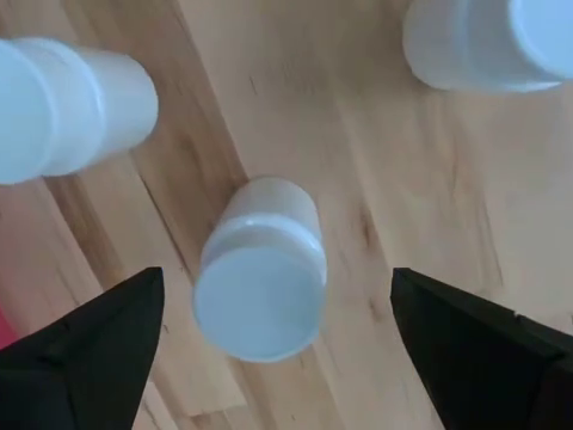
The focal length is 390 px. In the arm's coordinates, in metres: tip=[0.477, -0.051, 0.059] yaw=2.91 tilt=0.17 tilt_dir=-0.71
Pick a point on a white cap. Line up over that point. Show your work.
White cap: at (567, 30)
Where the gripper would land: (282, 281)
Gap right in the picture ≈ 0.054 m
Gap up in the picture ≈ 0.062 m
Picture right, in the arm's axes = (cos(yaw), sin(yaw)) = (cos(2.91), sin(2.91)) = (-0.973, 0.230)
Picture up, in the arm's axes = (-sin(yaw), cos(yaw)) = (-0.230, -0.973)
Move = gap right × picture right + gap up × picture up = 0.054 × (-0.973, 0.230) + 0.062 × (-0.230, -0.973) = (-0.067, -0.048) m
Goal = tip + move = (0.477, -0.051) + (-0.067, -0.048) = (0.410, -0.099) m
Distance to move = √((-0.067)² + (-0.048)²) = 0.082 m
Lined up already (within 0.02 m)? 0.082 ≥ 0.02, so no
